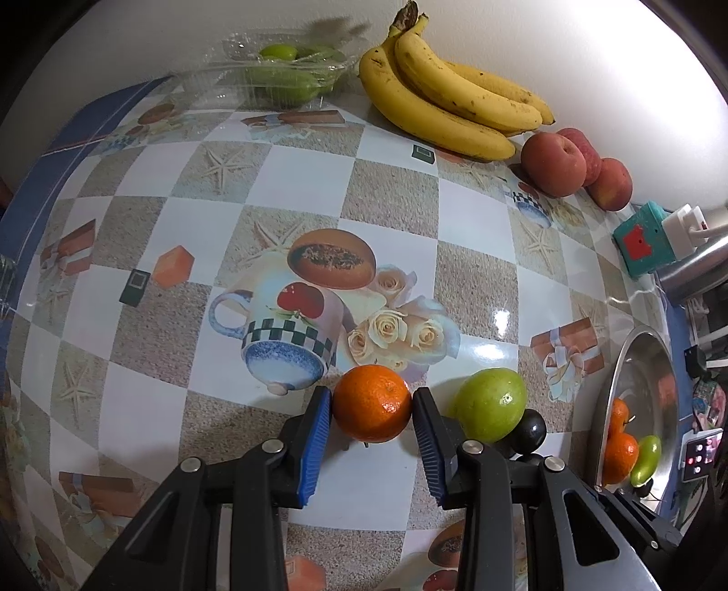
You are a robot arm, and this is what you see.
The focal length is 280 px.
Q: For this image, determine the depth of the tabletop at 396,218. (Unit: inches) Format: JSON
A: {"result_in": 7.1}
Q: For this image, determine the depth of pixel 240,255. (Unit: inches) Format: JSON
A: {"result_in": 6.1}
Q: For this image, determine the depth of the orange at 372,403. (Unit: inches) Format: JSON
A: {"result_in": 4.4}
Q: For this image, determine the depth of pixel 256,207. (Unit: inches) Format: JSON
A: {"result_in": 6.5}
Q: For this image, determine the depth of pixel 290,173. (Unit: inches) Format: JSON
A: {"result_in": 6.9}
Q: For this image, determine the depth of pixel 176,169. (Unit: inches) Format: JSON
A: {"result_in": 6.3}
